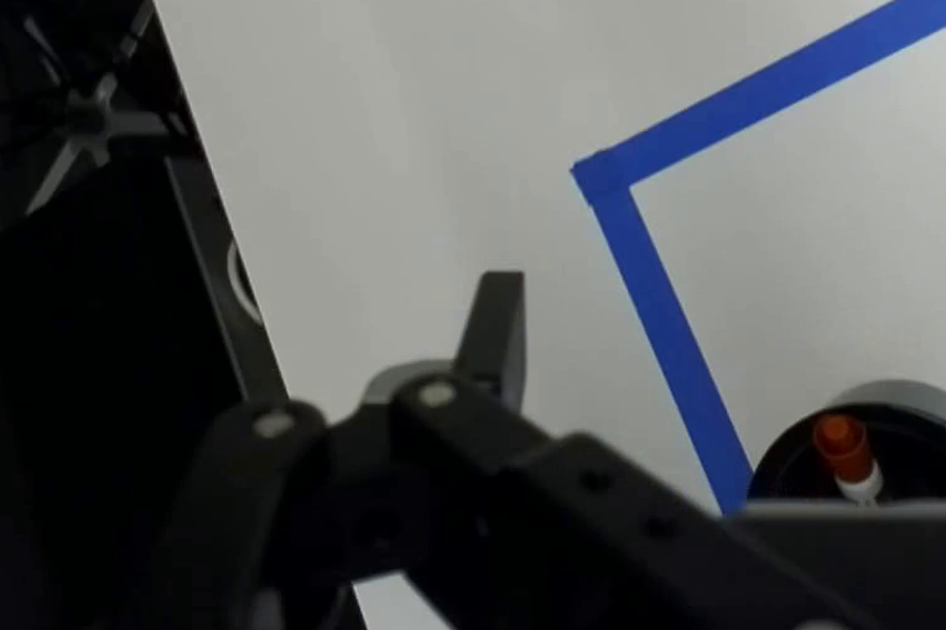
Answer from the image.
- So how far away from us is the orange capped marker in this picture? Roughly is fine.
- 0.32 meters
